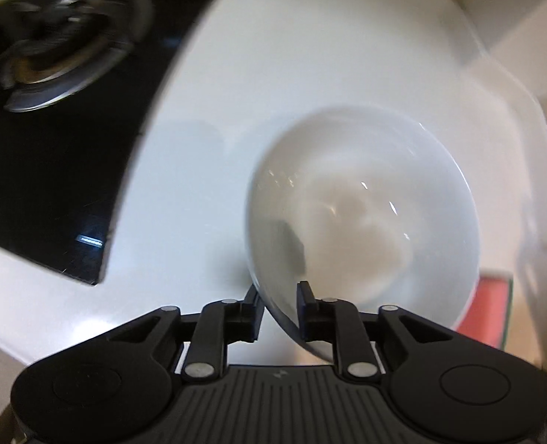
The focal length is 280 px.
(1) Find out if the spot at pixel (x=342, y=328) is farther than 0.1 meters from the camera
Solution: no
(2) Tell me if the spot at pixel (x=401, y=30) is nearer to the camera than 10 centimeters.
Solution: no
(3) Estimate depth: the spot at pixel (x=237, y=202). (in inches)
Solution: The depth is 8.3 inches.
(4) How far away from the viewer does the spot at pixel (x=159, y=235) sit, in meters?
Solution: Depth: 0.194 meters.
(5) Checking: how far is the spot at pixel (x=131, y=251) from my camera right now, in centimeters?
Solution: Around 18.8 centimeters.
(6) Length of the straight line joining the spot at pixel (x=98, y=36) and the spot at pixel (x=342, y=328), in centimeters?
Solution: Somewhere around 31.5 centimeters.
